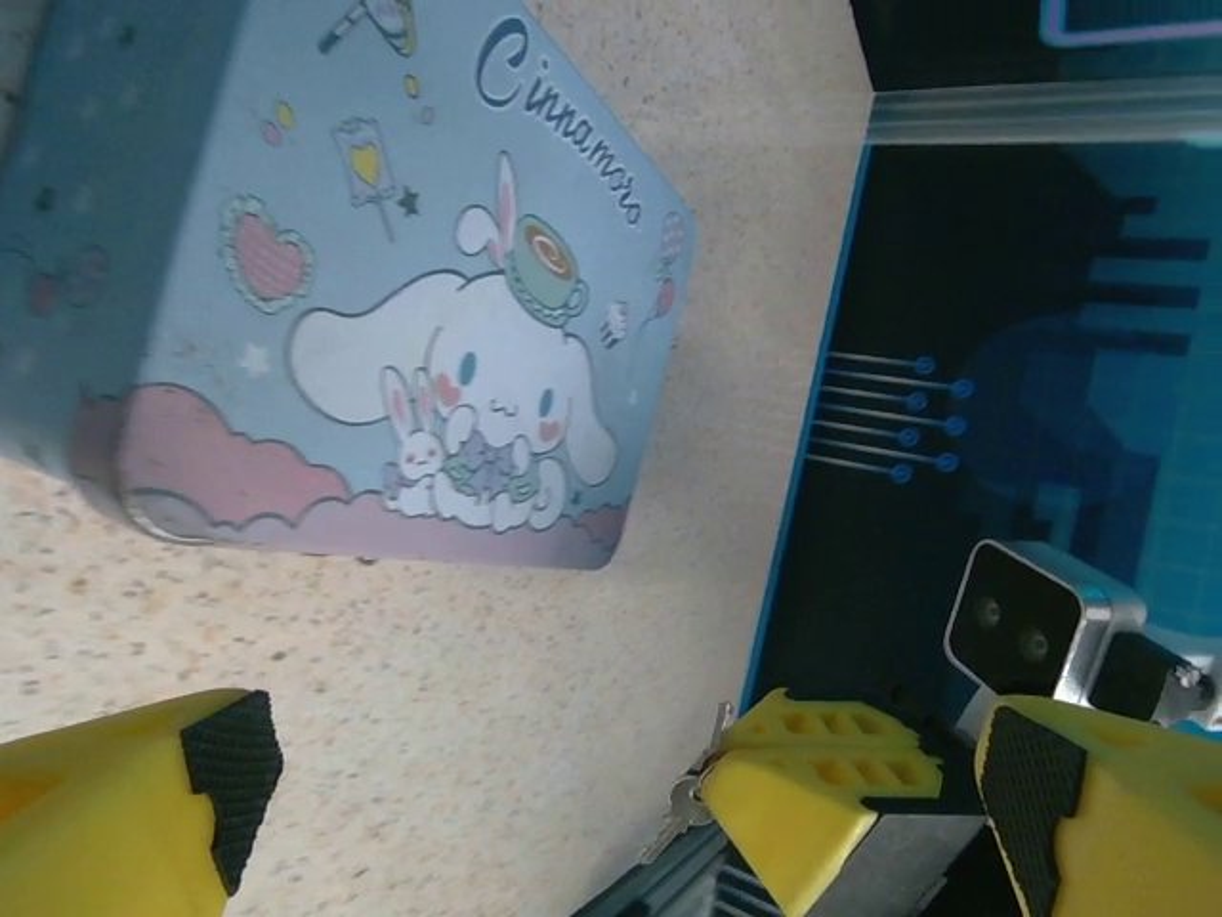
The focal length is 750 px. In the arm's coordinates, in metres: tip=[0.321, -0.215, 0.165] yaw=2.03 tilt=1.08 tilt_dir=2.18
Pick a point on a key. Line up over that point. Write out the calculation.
Key: pixel (692, 803)
Going straight down, the gripper lands at: (15, 502)
Error right in the image ≈ 0.078 m
Error up in the image ≈ -0.088 m
Image right, in the arm's axes = (cos(yaw), sin(yaw)) = (cos(2.03), sin(2.03)) = (-0.443, 0.896)
Image up, in the arm's axes = (-sin(yaw), cos(yaw)) = (-0.896, -0.443)
Move = error right · image right + error up · image up = 0.078 · (-0.443, 0.896) + (-0.088) · (-0.896, -0.443) = (0.044, 0.109) m
Target = tip + move = (0.321, -0.215) + (0.044, 0.109) = (0.365, -0.106) m
Distance to move = √(0.044² + 0.109²) = 0.118 m
Lined up to begin with (within 0.02 m)? 0.118 ≥ 0.02, so no
